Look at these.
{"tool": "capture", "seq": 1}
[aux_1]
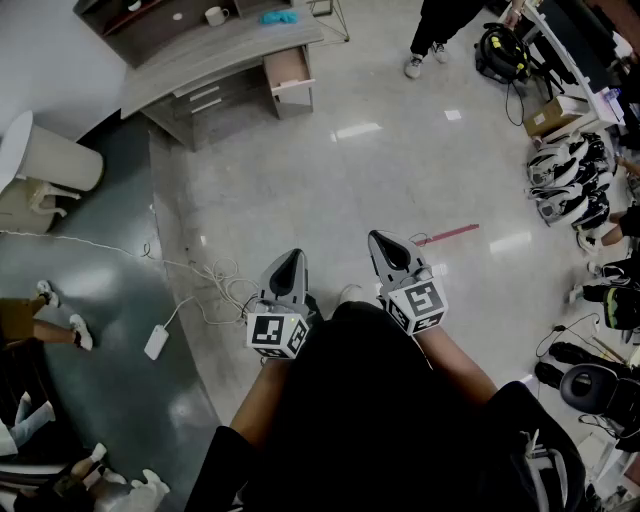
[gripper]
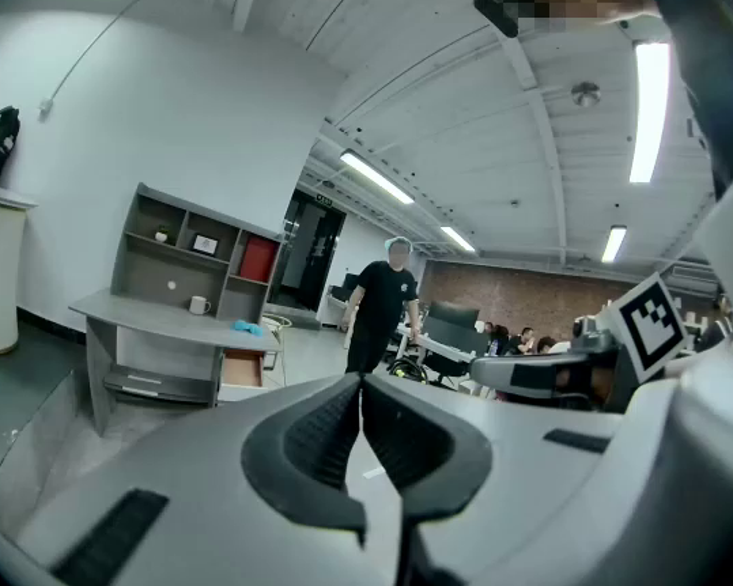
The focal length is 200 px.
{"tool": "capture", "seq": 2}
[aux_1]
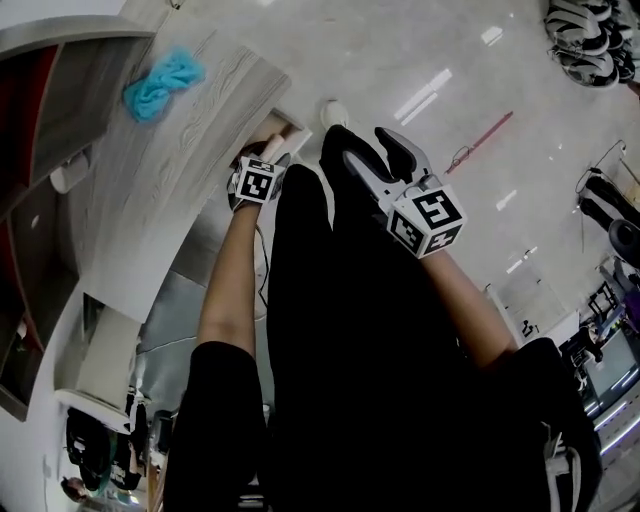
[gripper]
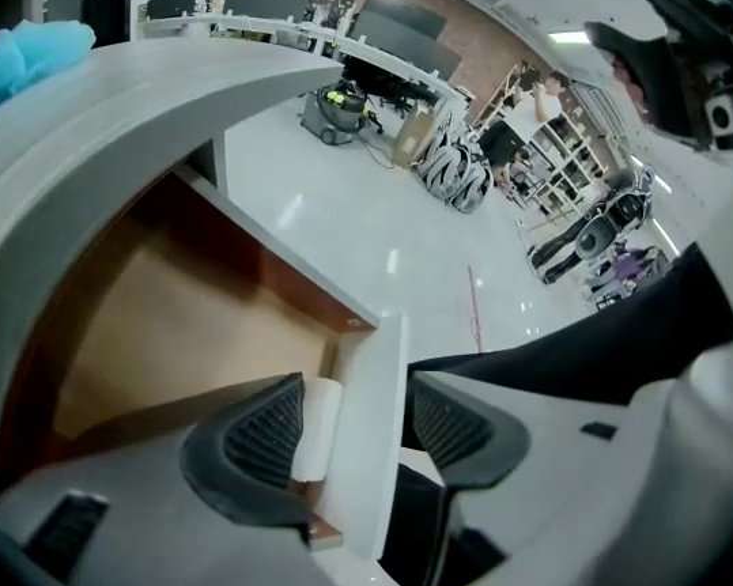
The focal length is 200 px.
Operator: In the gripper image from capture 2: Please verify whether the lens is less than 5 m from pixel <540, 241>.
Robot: yes
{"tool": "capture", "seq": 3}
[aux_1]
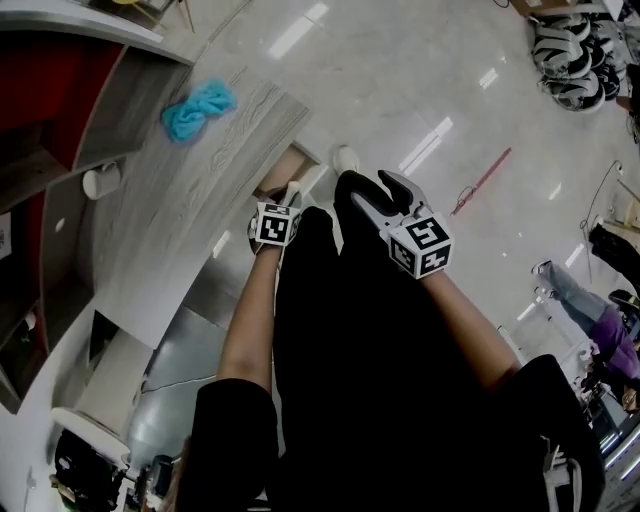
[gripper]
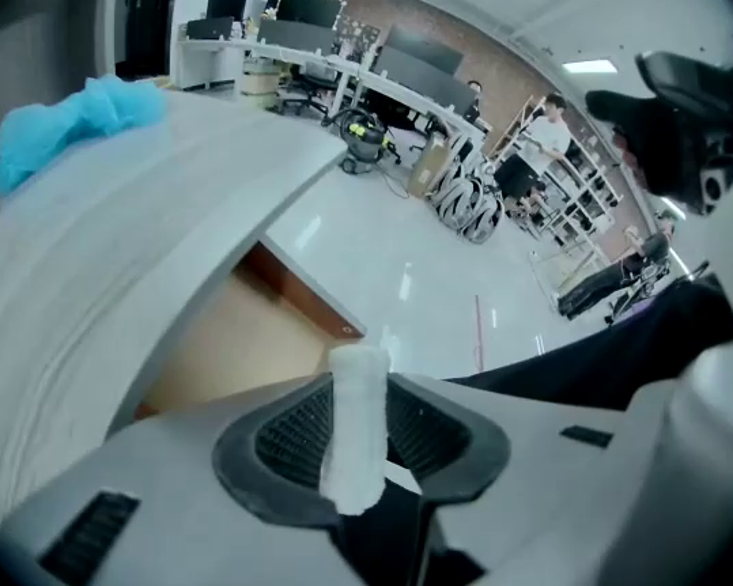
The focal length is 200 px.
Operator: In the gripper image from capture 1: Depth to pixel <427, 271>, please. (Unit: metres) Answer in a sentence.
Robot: The picture puts pixel <427, 271> at a depth of 5.8 m.
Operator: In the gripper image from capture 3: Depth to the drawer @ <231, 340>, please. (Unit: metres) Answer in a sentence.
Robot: The estimated depth of the drawer @ <231, 340> from the camera is 0.2 m.
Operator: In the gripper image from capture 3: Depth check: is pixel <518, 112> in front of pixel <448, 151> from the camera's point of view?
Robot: no
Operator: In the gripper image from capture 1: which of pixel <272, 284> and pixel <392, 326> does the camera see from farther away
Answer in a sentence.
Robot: Of pixel <272, 284> and pixel <392, 326>, the one sitting further away is pixel <272, 284>.
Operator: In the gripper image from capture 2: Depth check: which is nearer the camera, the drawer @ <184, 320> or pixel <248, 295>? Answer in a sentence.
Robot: Comparing the drawer @ <184, 320> with pixel <248, 295>, the nearer to the camera is the drawer @ <184, 320>.
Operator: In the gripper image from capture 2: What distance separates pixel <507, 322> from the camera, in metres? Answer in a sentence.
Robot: The camera sees pixel <507, 322> at a depth of 1.3 m.
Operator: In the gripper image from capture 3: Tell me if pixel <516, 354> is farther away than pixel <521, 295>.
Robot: no
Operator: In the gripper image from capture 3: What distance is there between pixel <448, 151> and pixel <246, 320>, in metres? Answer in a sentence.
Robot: A string stretched from pixel <448, 151> to pixel <246, 320> would measure 2.0 m.
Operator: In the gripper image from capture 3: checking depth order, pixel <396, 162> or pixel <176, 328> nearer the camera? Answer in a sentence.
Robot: Comparing pixel <396, 162> and pixel <176, 328>, the smaller distance from the camera belongs to pixel <176, 328>.
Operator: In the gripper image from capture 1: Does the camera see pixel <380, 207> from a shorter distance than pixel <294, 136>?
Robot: no
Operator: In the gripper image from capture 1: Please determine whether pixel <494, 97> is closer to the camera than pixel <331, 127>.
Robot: yes
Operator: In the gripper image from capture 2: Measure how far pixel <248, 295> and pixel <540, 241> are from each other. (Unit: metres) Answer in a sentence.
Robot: A straight line from pixel <248, 295> to pixel <540, 241> would be 3.8 m long.
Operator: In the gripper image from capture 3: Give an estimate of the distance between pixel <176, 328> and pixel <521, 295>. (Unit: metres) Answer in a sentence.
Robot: The Euclidean distance from pixel <176, 328> to pixel <521, 295> measures 2.2 m.
